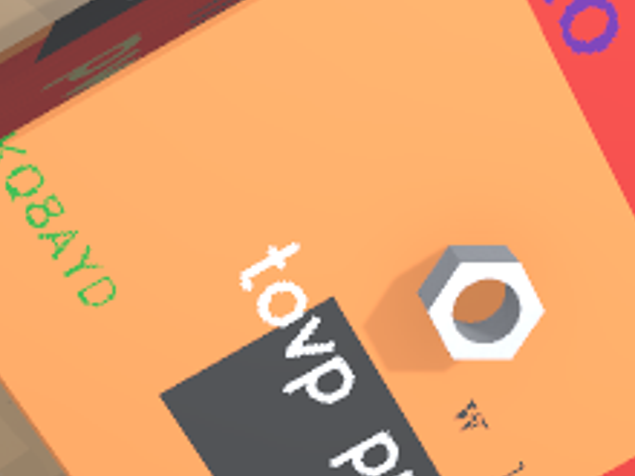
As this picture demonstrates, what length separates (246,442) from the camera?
0.16 m

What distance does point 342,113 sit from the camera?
14.9cm

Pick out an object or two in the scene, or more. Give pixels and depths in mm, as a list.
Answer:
- nut [495, 327]: 158 mm
- box [402, 122]: 151 mm

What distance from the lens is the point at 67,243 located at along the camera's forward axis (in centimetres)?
15.0

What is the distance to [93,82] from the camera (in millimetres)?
148
